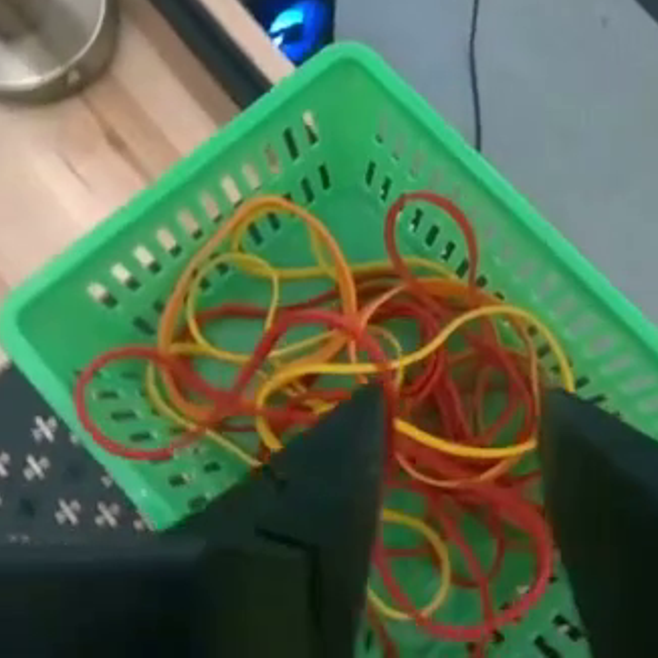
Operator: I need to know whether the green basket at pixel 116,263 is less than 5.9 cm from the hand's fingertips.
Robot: nope
